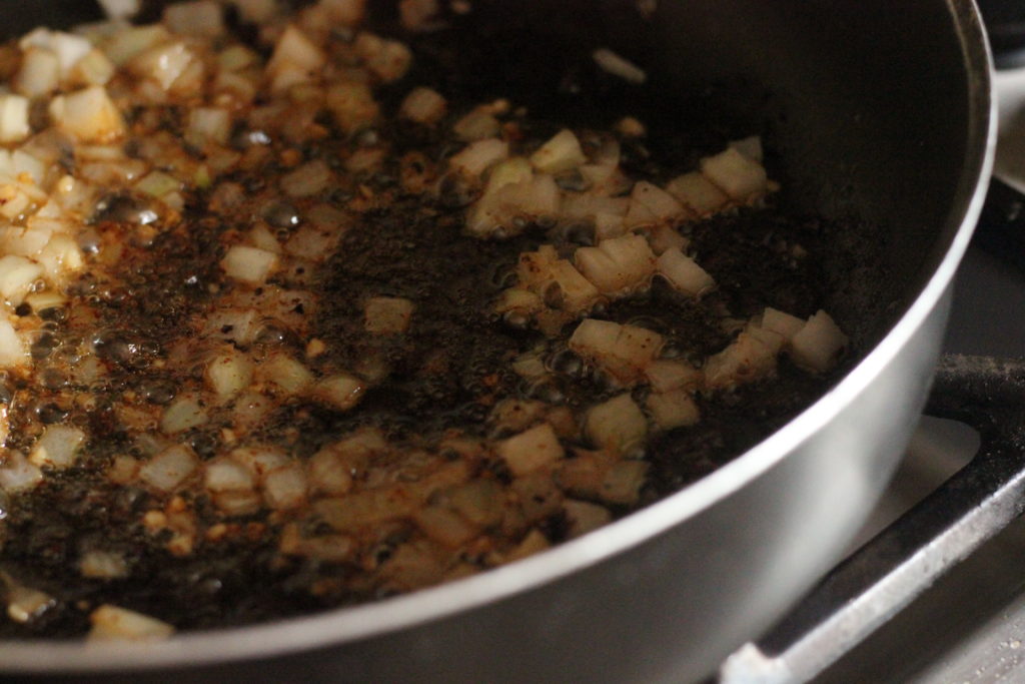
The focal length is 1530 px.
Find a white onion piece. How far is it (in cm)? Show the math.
Pixel: (514, 205)
Endpoints: (466, 222), (558, 188)
Size in pixels = sqrt((558 - 466)^2 + (222 - 188)^2) = 98 px
Actual size ≈ 1.5 cm
Depth = focal length * actual size / size in pixels = 1530 * 1.5 / 98 = 23.4 cm
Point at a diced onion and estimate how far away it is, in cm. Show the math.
Pixel: (617, 263)
Endpoints: (578, 266), (654, 261)
Size in pixels = sqrt((654 - 578)^2 + (266 - 261)^2) = 76 px
Actual size ≈ 1.2 cm
Depth = focal length * actual size / size in pixels = 1530 * 1.2 / 76 = 24.2 cm
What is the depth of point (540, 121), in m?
0.261
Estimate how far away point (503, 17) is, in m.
0.274
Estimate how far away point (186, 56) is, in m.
0.269
